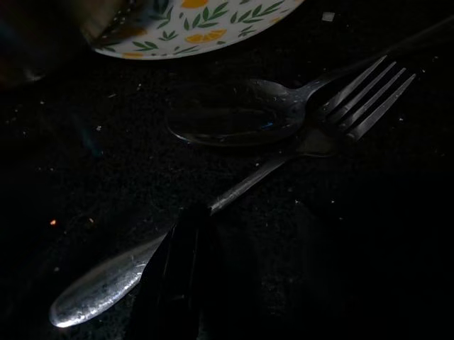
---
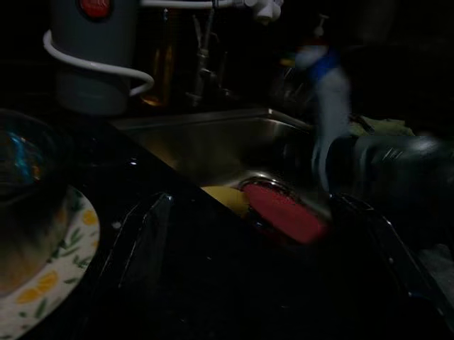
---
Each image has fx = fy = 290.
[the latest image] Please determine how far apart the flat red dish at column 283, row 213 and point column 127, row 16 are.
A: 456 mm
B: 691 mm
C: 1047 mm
A
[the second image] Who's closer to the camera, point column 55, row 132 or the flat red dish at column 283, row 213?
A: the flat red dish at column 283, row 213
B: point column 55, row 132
B
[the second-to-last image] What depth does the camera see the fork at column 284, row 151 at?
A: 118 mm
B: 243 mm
A
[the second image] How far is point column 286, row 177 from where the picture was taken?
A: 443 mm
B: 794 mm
B
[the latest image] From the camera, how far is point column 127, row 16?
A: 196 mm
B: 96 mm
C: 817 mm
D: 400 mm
D
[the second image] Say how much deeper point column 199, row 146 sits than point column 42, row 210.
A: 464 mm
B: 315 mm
A
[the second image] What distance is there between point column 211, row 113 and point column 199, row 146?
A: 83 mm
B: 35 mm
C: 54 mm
A
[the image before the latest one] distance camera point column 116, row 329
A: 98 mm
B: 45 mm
A
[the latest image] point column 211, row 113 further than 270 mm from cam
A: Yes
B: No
A
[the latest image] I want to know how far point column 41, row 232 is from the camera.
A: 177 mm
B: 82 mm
A
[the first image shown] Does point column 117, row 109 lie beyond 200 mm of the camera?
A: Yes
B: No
B
